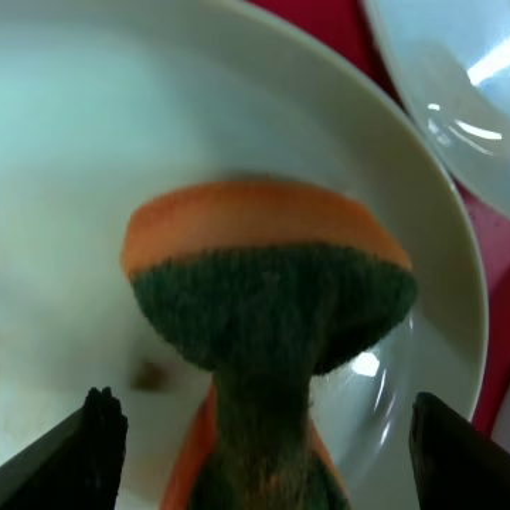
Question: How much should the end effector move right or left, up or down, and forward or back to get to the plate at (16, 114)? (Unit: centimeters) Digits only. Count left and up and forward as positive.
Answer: 4.4, 5.9, 1.4

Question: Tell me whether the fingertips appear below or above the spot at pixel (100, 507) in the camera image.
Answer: above

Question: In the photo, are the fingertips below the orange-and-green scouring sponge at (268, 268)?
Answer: yes

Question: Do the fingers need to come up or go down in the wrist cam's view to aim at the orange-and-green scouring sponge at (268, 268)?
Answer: up

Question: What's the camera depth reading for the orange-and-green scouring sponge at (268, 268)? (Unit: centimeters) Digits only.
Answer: 7.4

